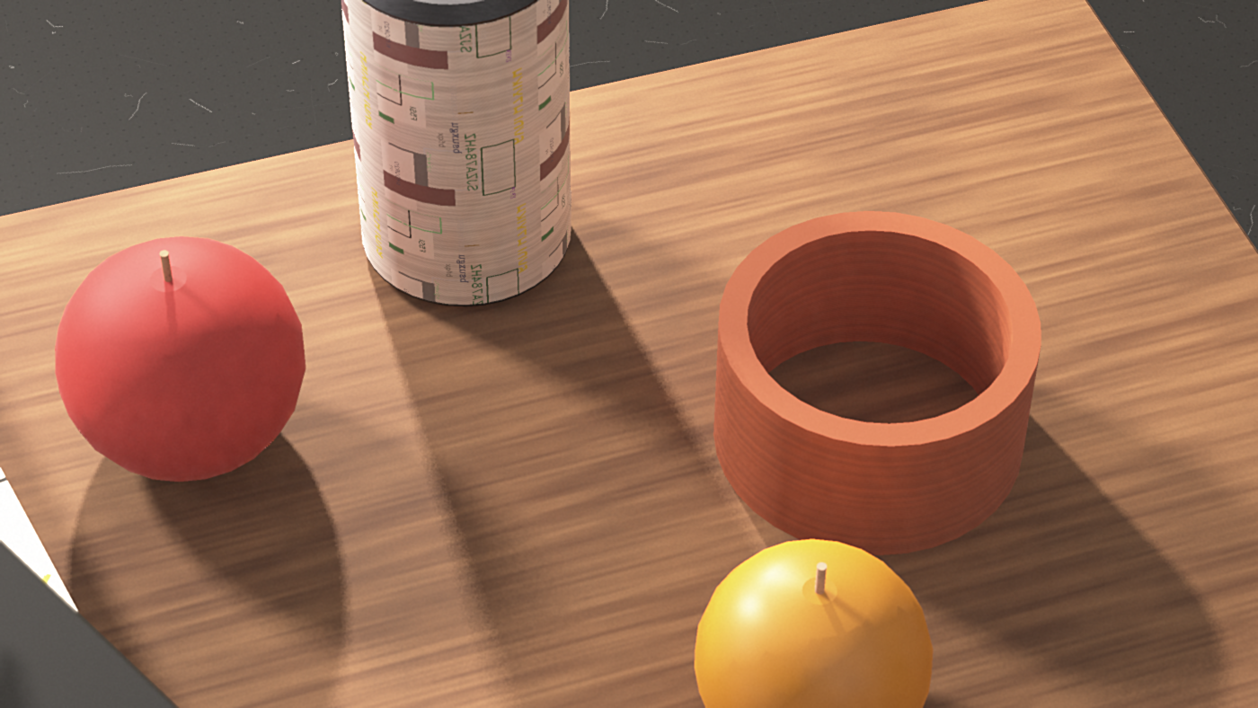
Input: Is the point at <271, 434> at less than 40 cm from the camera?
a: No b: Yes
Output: a: No
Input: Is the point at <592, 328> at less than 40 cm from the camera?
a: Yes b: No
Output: b: No
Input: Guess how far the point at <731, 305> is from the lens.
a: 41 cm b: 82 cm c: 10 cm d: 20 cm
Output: b: 82 cm
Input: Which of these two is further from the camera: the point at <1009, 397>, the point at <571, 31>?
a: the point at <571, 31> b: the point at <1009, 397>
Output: a: the point at <571, 31>
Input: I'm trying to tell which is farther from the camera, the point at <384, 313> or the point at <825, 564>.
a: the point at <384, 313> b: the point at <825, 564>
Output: a: the point at <384, 313>
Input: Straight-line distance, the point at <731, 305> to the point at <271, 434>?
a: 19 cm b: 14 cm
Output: b: 14 cm
